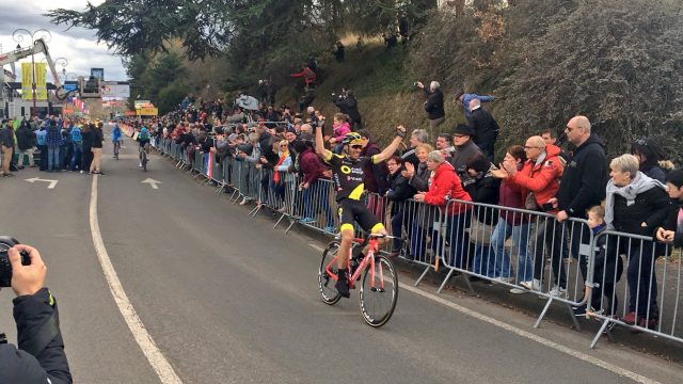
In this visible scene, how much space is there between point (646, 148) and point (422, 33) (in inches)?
598

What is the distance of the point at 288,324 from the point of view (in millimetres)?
6738

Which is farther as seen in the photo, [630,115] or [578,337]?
[630,115]

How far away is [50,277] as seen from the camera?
8.58 m

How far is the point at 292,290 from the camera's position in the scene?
827 cm

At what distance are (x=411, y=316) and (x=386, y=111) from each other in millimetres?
17716

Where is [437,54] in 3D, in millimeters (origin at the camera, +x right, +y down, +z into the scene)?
(2983, -4283, 20141)

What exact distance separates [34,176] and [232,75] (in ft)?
68.2

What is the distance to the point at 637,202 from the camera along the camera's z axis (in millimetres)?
6523

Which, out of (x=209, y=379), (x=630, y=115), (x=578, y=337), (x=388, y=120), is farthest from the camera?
(x=388, y=120)

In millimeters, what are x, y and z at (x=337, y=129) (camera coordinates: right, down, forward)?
(-65, -1091, 11266)

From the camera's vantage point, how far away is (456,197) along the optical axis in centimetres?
852

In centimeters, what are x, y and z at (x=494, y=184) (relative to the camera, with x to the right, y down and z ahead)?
(204, -11, 857)

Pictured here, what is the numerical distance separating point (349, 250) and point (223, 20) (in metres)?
19.9

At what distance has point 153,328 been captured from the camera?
6523mm

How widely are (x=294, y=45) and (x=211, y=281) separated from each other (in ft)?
62.2

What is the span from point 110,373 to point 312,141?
25.0 ft

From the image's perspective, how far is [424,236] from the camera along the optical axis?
9.11 m

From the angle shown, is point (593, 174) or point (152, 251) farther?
point (152, 251)

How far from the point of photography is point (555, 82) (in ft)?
42.2

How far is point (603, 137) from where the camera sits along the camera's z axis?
12.7m

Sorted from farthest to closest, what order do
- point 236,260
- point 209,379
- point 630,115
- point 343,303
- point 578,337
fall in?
point 630,115 → point 236,260 → point 343,303 → point 578,337 → point 209,379

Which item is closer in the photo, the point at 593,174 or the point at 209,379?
the point at 209,379
